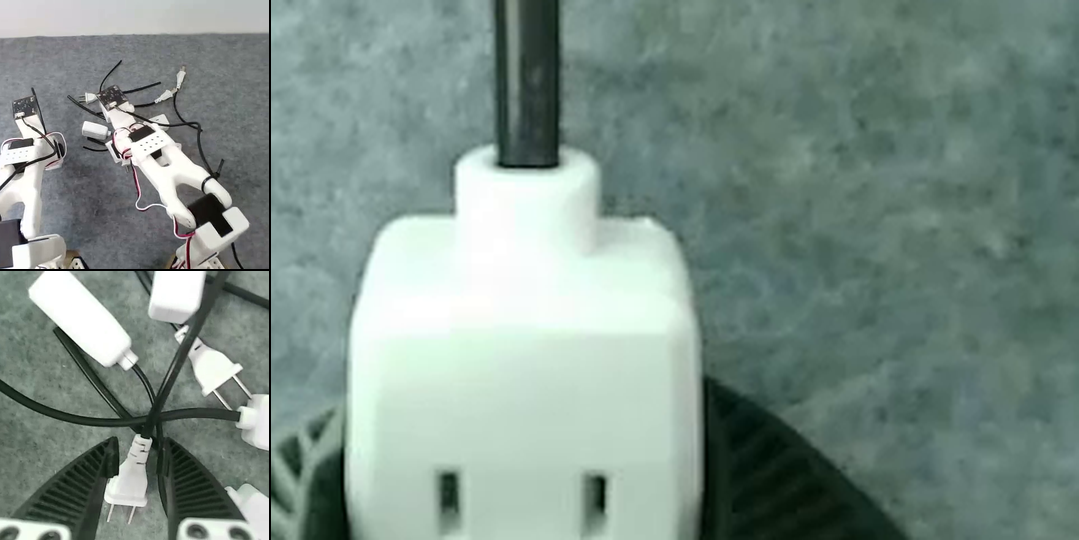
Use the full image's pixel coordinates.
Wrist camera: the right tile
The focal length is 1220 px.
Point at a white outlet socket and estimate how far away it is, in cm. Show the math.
Position in the image: (524, 346)
Endpoints: (345, 458), (700, 458)
Size in pixels = 700 − 345 = 355 px
Actual size ≈ 3.0 cm
Distance = focal length × actual size ÷ size in pixels = 1220 × 3.0 ÷ 355 = 10.3 cm
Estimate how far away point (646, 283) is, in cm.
10.1
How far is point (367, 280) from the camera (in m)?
0.10
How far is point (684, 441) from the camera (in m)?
0.10
